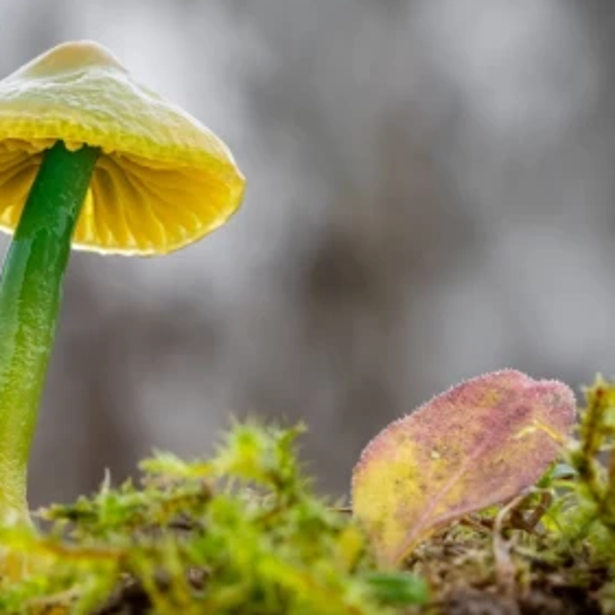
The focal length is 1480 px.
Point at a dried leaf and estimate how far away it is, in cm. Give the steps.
Pixel: (458, 456)
Edge pixels: (360, 519), (567, 388)
Size in the image = sqrt((567 - 360)^2 + (519 - 388)^2) = 245 px
Actual size ≈ 1.6 cm
Distance = focal length * actual size / size in the image = 1480 * 1.6 / 245 = 9.7 cm
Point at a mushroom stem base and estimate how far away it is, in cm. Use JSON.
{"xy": [16, 362], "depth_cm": 11.6}
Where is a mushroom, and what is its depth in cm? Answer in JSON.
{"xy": [53, 204], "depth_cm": 12.2}
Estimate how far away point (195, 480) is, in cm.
8.4
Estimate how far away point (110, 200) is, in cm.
14.4
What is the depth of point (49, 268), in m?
0.120
